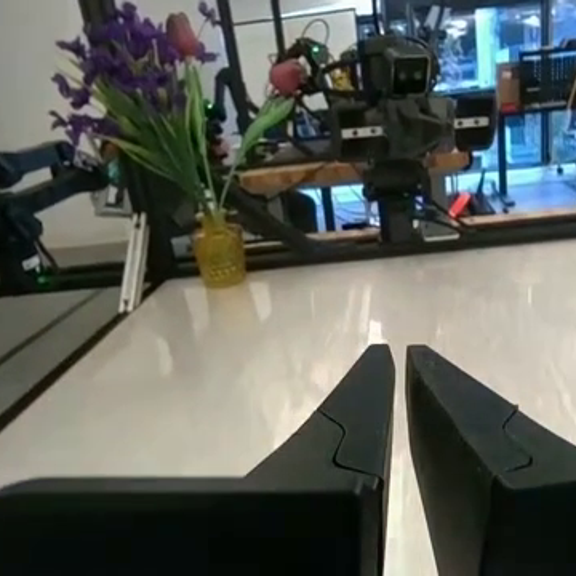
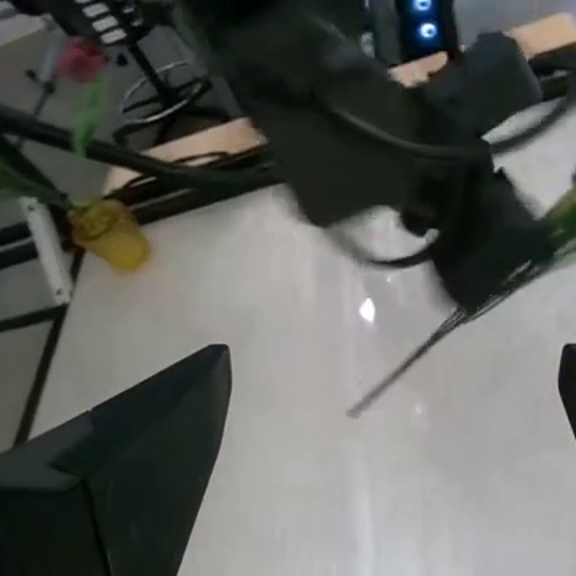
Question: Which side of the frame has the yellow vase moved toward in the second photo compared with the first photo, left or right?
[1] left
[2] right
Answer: 1

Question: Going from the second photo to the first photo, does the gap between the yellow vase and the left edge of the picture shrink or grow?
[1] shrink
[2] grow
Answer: 2

